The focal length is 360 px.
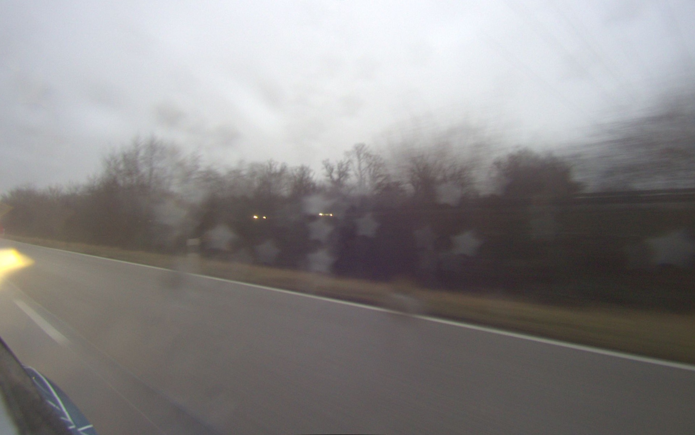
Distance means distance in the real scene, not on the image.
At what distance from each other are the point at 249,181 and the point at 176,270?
1175 cm

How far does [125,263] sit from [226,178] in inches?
258

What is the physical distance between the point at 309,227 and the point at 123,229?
66.7ft

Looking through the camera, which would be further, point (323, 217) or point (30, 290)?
point (323, 217)

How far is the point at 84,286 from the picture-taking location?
862cm

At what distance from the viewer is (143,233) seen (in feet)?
80.4

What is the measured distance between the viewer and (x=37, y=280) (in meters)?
9.63

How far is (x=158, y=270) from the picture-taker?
37.8ft

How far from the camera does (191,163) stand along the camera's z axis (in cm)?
2929

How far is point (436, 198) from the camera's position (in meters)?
12.9

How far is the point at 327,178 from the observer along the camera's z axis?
17.1m

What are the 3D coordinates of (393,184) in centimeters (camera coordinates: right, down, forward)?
(209, -126, 1470)

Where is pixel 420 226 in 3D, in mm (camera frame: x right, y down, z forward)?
(2494, 310, 11431)

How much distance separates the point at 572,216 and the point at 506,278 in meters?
2.15

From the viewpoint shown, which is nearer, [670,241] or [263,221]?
[670,241]

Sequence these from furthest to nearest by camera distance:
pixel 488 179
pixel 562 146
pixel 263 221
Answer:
pixel 263 221 → pixel 488 179 → pixel 562 146

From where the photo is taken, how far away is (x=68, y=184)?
57.1m

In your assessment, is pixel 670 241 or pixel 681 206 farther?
pixel 670 241

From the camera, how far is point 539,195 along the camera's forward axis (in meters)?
10.4

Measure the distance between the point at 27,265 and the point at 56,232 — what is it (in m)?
29.6

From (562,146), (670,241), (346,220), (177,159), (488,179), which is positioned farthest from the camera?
(177,159)

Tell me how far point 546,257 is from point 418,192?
16.8ft

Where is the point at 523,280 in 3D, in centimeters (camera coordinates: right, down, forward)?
(469, 161, 934)
